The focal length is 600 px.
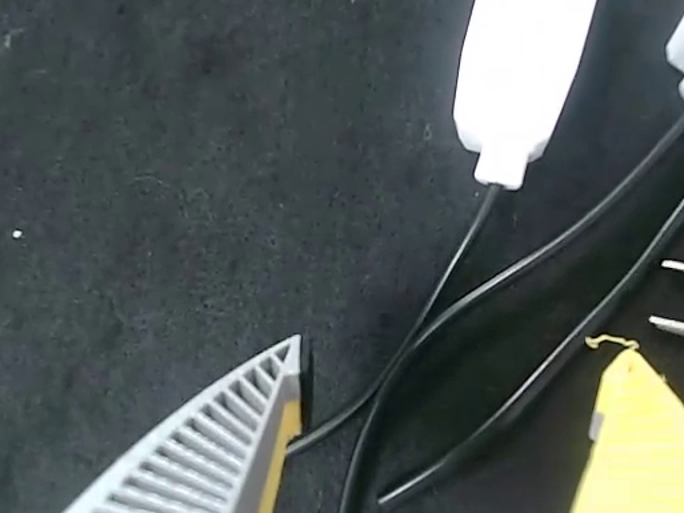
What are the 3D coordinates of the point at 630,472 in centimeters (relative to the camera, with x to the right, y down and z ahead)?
(4.3, 3.2, 9.1)

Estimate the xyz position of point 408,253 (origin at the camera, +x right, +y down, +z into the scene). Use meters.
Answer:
(0.016, -0.001, 0.143)

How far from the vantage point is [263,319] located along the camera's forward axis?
14.8 centimetres

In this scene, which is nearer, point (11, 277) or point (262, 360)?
point (262, 360)

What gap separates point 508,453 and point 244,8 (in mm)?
124

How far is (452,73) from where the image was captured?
142 millimetres

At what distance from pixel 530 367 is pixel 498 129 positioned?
5.5cm

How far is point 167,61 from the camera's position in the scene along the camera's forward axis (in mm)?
154

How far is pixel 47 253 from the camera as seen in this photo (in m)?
0.158

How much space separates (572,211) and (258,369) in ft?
0.257

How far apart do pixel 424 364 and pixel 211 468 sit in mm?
65

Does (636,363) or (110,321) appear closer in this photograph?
(636,363)

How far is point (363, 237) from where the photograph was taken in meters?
0.145

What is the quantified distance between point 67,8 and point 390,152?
9.3 centimetres

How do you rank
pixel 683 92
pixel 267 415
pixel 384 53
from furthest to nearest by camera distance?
pixel 384 53, pixel 683 92, pixel 267 415

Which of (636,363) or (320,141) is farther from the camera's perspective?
(320,141)

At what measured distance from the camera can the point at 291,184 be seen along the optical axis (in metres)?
0.148

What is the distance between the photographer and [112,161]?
0.155 metres

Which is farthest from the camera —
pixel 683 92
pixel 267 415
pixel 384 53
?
pixel 384 53

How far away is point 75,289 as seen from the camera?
0.513 ft

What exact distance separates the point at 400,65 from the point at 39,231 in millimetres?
102

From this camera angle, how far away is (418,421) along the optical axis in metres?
0.142

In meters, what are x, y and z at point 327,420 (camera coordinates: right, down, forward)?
(-0.004, 0.039, 0.145)
